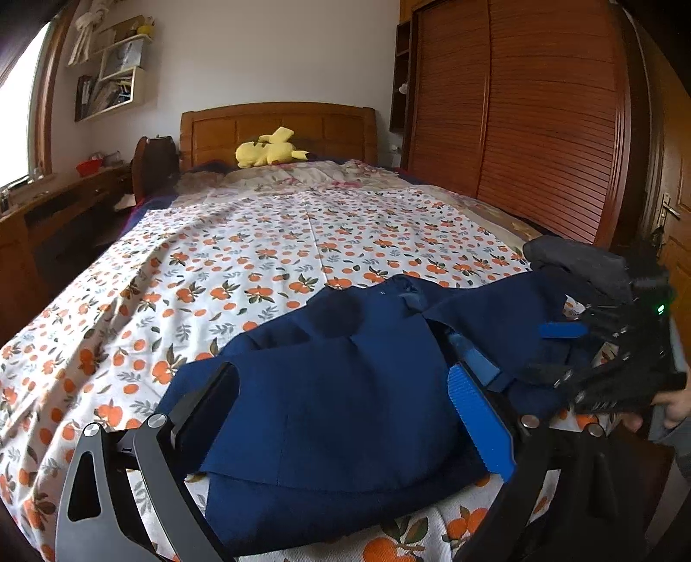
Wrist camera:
[request] distance camera pixel (206, 121)
[reply] 142.9 cm
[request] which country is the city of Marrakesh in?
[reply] Morocco
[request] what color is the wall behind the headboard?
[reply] white or light grey
[request] Pixel (389, 179) or pixel (155, 238), which one's closer?
[reply] pixel (155, 238)
[request] Quick one: depth of the yellow plush toy at (270, 149)?
[reply] 151.6 cm
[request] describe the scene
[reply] A bedroom with a large bed covered in a fruit-print sheet, with a dark blue garment lying on it near the camera. There's a wooden headboard with a plush toy by it, a desk and wall shelves on the left, and a large wardrobe on the right. Gripper jaws show at the bottom, and a hand is holding another dark gripper device at the right edge.
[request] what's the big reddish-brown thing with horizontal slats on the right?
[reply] It's a wooden wardrobe with slatted doors.
[request] How much distance separates the camera from pixel (350, 63)?
[reply] 154.8 cm
